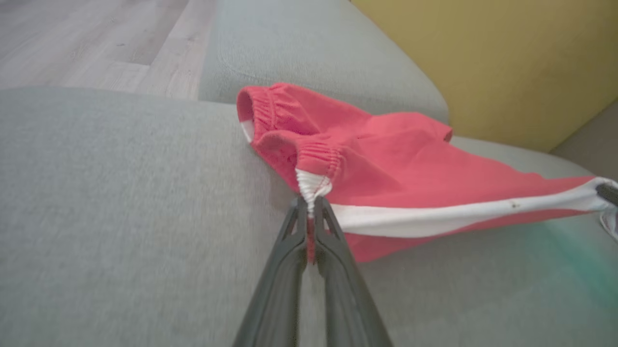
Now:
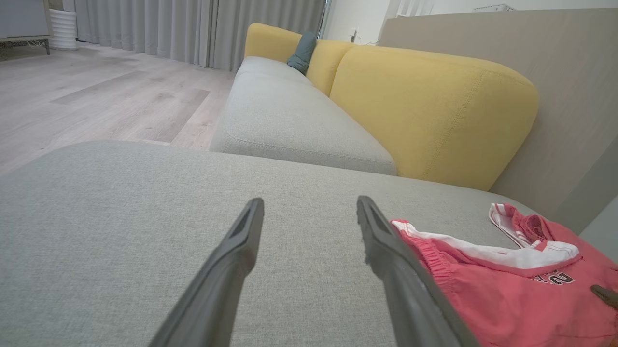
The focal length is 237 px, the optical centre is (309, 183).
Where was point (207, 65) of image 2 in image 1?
out of view
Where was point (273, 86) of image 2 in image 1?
out of view
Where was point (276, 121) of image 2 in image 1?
[296, 42]
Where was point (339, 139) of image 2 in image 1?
[383, 74]
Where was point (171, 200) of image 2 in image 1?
[132, 254]
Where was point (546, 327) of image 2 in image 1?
out of view
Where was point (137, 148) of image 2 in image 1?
[70, 107]
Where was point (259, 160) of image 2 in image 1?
hidden
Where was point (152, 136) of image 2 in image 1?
[126, 57]
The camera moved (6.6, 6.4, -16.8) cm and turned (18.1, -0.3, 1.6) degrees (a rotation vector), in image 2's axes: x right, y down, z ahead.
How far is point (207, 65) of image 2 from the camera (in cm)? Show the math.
Same point in image 1: out of view, so can't triangulate
Estimated depth ≈ 323.6 cm
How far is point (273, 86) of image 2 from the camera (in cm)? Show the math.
Same point in image 1: out of view, so can't triangulate
Estimated depth ≈ 113.9 cm
